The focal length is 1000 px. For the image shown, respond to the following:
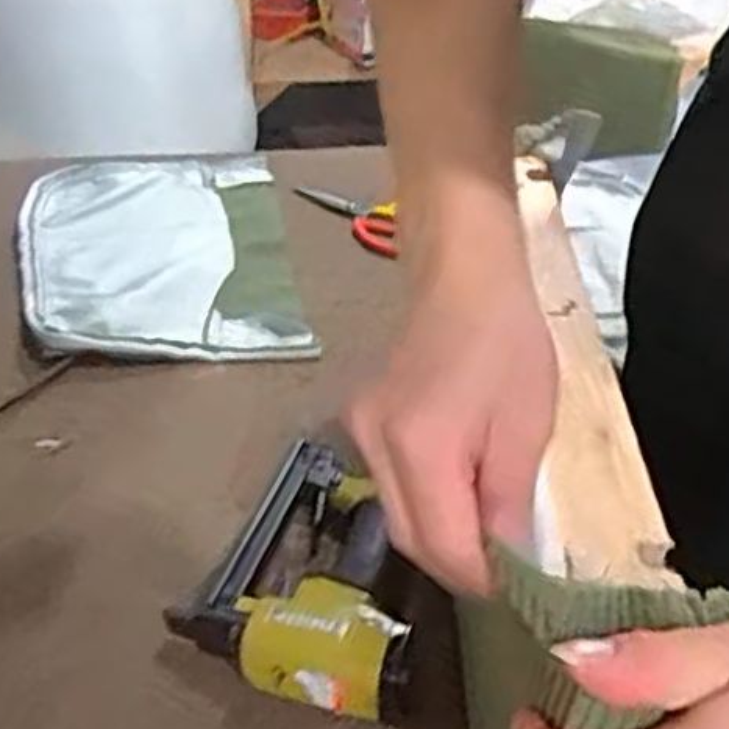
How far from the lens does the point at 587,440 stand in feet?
1.43

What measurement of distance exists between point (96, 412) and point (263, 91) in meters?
1.28

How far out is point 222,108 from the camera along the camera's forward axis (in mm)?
1709

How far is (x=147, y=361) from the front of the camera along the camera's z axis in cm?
80.9

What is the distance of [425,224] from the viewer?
1.303 ft

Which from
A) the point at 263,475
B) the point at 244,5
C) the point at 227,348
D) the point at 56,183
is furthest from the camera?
the point at 244,5

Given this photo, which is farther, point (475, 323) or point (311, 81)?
point (311, 81)

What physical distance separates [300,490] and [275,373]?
155mm

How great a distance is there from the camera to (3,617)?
0.61 meters

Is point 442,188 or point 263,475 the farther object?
point 263,475

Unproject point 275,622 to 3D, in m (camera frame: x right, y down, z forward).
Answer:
(-0.050, 0.140, 0.557)

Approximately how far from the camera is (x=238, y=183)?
1.11 meters

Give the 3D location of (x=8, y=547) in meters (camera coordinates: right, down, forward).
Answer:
(-0.238, 0.121, 0.657)

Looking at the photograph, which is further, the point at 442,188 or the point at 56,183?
the point at 56,183

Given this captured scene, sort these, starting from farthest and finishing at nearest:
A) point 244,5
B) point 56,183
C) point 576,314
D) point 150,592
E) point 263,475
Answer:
point 244,5
point 56,183
point 263,475
point 150,592
point 576,314

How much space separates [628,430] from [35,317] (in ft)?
1.84

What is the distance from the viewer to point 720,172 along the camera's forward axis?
0.54m

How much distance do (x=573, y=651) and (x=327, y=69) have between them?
167.3 centimetres

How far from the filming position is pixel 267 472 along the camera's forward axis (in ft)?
2.33

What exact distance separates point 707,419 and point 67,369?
1.568 ft

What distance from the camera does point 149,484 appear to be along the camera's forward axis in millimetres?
712

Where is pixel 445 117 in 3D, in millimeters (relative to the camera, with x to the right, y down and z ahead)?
(31, -96, 388)

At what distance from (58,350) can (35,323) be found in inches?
1.63
